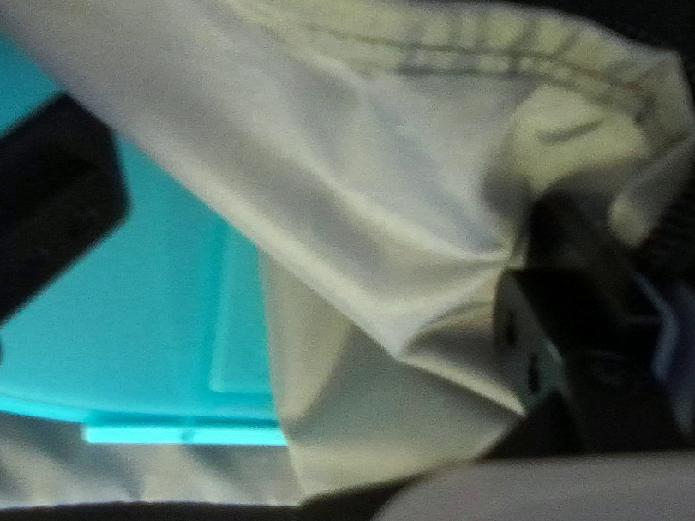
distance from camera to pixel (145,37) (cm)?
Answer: Looks like 14.6 cm.
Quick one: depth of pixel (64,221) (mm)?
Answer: Pixel (64,221) sits about 157 mm away.
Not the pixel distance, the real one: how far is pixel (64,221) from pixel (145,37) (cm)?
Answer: Somewhere around 3.6 cm.
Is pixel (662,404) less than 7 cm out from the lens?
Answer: no
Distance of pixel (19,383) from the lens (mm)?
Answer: Close to 229 mm.
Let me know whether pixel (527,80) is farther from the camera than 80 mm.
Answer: yes
